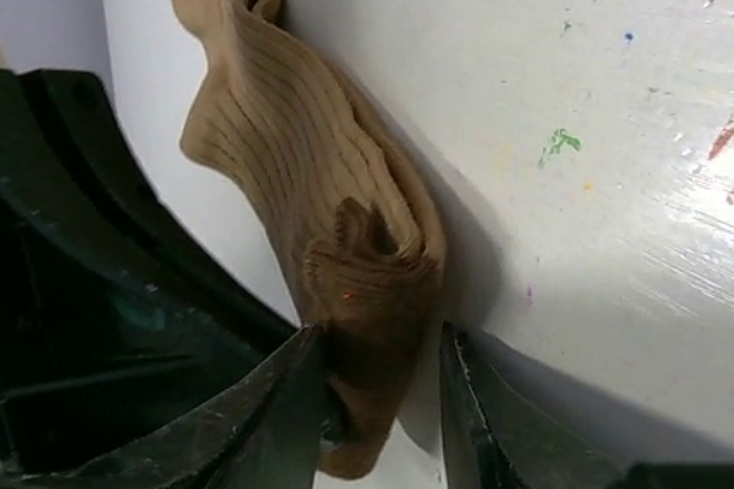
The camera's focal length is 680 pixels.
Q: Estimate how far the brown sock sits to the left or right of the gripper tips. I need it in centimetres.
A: 3.1 cm left
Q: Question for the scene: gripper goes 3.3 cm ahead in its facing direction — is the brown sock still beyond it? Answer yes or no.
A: Yes
